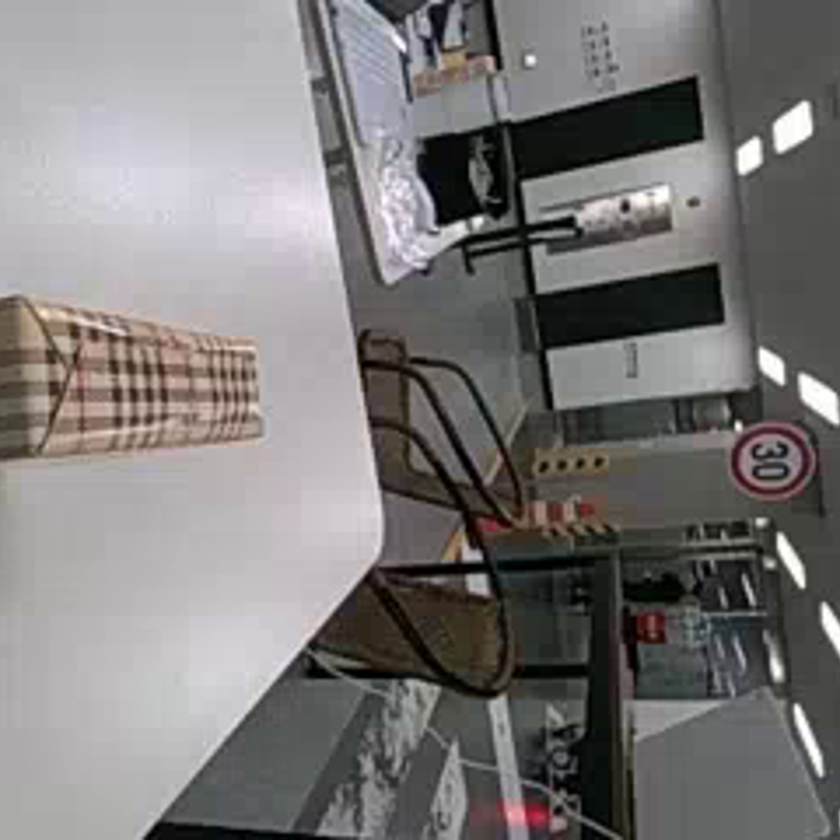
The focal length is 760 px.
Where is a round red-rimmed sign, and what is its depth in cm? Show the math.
Pixel: (775, 463)
Edge pixels: (773, 421), (773, 498)
Size in the image = 498 - 421 = 77 px
Actual size: about 47.1 cm
Depth = focal length * actual size / size in the image = 760 * 47.1 / 77 = 464.9 cm
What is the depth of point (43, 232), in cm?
35.3
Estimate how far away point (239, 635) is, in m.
0.467
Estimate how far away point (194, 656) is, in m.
0.425
